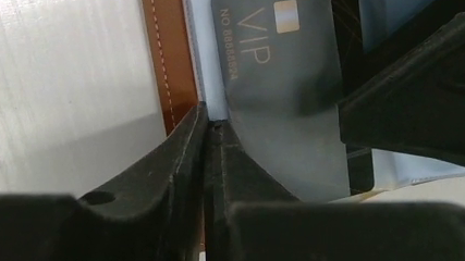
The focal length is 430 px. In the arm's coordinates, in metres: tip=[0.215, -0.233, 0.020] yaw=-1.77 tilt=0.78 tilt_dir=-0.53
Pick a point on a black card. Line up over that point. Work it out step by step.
Black card: pixel (283, 83)
Going straight down, the gripper lands at: (202, 123)
Offset right in the picture: about 0.027 m
Offset up in the picture: about 0.016 m
Picture right, in the arm's axes = (cos(yaw), sin(yaw)) = (cos(-1.77), sin(-1.77)) = (-0.198, -0.980)
Picture up, in the arm's axes = (-sin(yaw), cos(yaw)) = (0.980, -0.198)
Move = offset right * picture right + offset up * picture up = 0.027 * (-0.198, -0.980) + 0.016 * (0.980, -0.198) = (0.010, -0.030) m
New position = tip + move = (0.215, -0.233) + (0.010, -0.030) = (0.225, -0.263) m
Length of the move = sqrt(0.010^2 + (-0.030)^2) = 0.032 m
Lined up already (within 0.02 m)? 0.032 >= 0.02, so no
